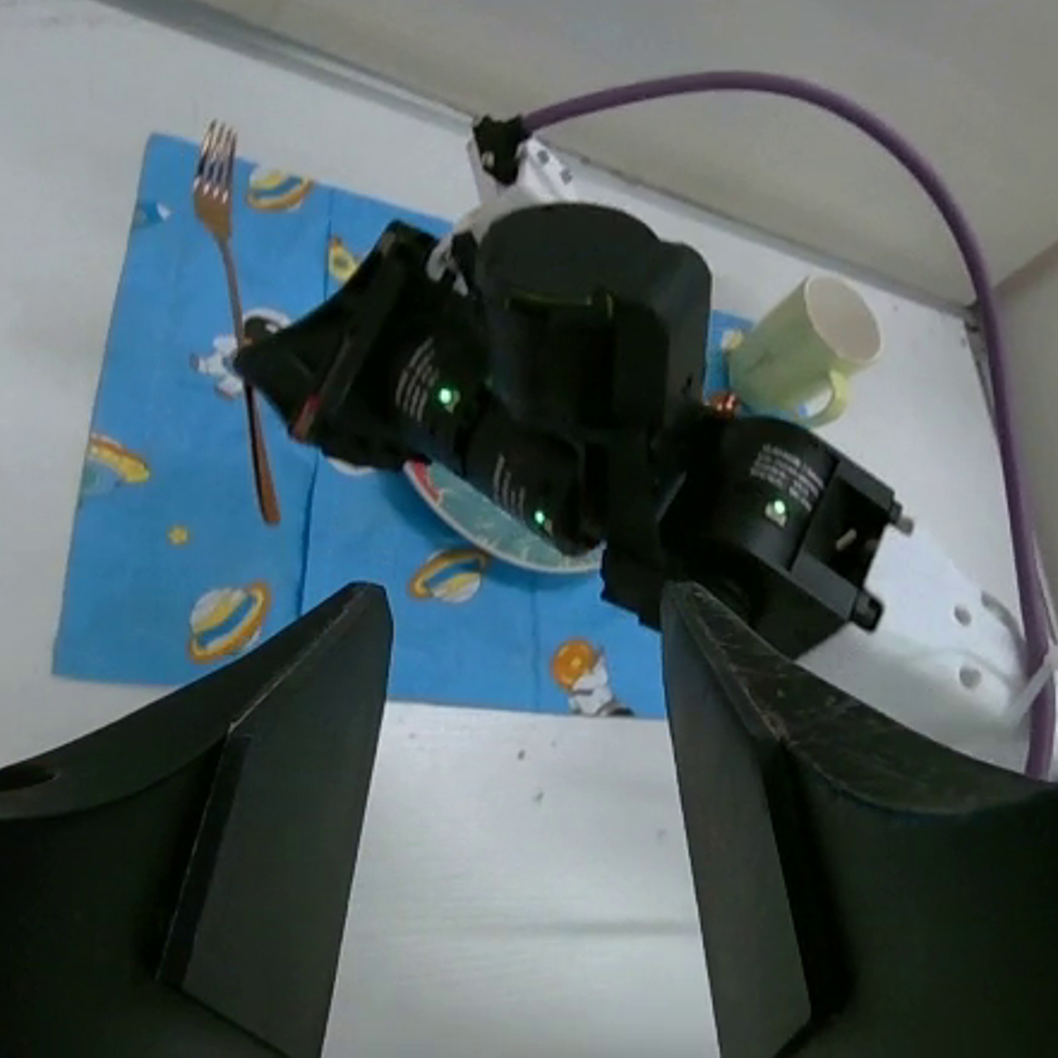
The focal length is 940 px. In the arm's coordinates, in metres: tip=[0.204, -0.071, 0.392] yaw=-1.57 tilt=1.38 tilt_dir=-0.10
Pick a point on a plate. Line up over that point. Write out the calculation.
Plate: at (435, 493)
Spot straight below the gripper: (168, 847)
Error right in the picture: about 0.121 m
Error up in the picture: about 0.214 m
Picture right, in the arm's axes = (cos(yaw), sin(yaw)) = (cos(-1.57), sin(-1.57)) = (0.001, -1.000)
Picture up, in the arm's axes = (-sin(yaw), cos(yaw)) = (1.000, 0.001)
Move = error right * picture right + error up * picture up = 0.121 * (0.001, -1.000) + 0.214 * (1.000, 0.001) = (0.214, -0.121) m
New position = tip + move = (0.204, -0.071) + (0.214, -0.121) = (0.418, -0.192) m
Length of the move = sqrt(0.214^2 + (-0.121)^2) = 0.246 m
Lined up already (within 0.02 m)? 0.246 >= 0.02, so no
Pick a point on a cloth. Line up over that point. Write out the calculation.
Cloth: at (178, 579)
Spot straight below the gripper: (168, 847)
Error right in the picture: about -0.018 m
Error up in the picture: about 0.137 m
Picture right, in the arm's axes = (cos(yaw), sin(yaw)) = (cos(-1.57), sin(-1.57)) = (0.001, -1.000)
Picture up, in the arm's axes = (-sin(yaw), cos(yaw)) = (1.000, 0.001)
Move = error right * picture right + error up * picture up = -0.018 * (0.001, -1.000) + 0.137 * (1.000, 0.001) = (0.137, 0.018) m
New position = tip + move = (0.204, -0.071) + (0.137, 0.018) = (0.341, -0.053) m
Length of the move = sqrt(0.137^2 + 0.018^2) = 0.138 m
Lined up already (within 0.02 m)? 0.138 >= 0.02, so no
